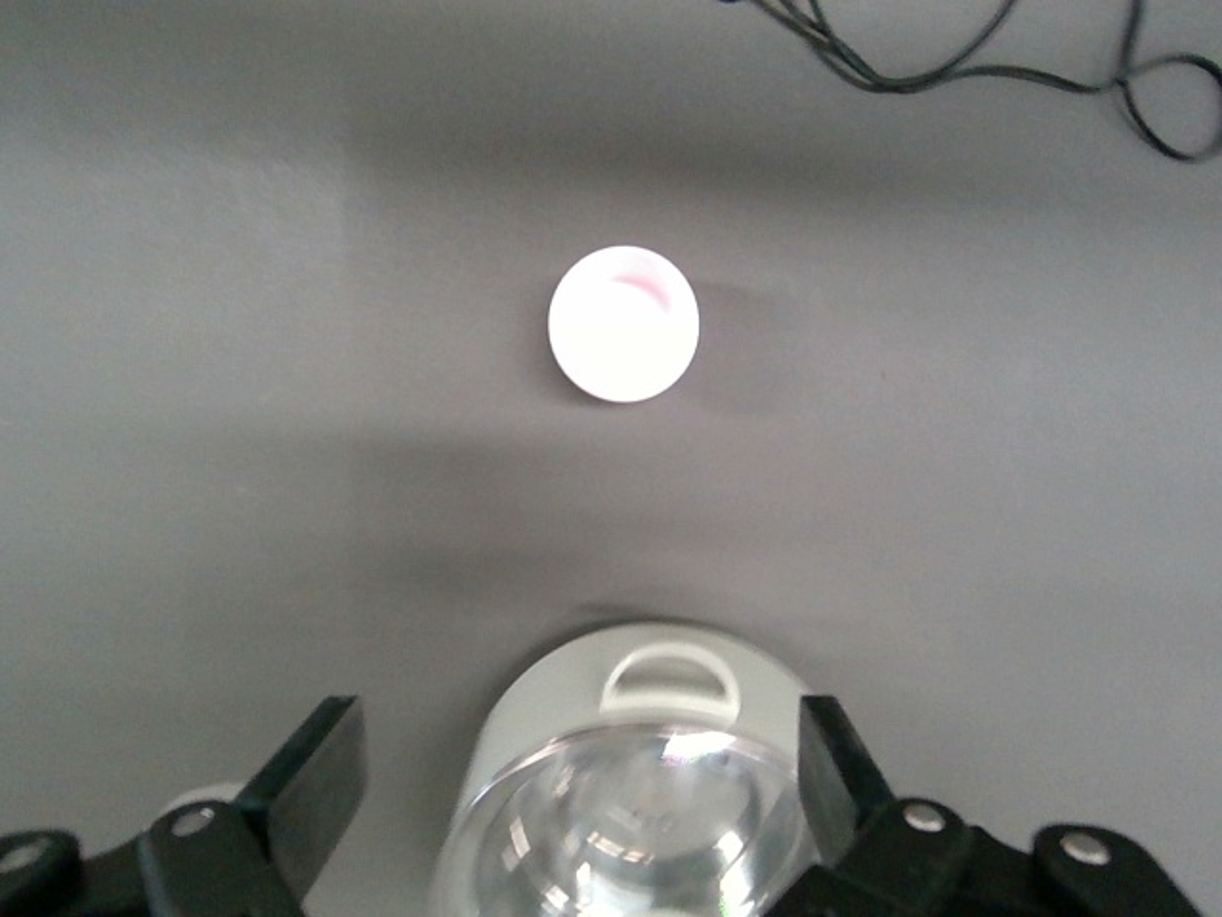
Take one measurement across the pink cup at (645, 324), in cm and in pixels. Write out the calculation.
Actual size ≈ 8.1 cm
Edges: (548, 324), (699, 324)
Size in the image = 699 - 548 = 151 px
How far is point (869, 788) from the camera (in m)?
0.115
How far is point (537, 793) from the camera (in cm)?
47.7
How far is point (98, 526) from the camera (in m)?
0.501
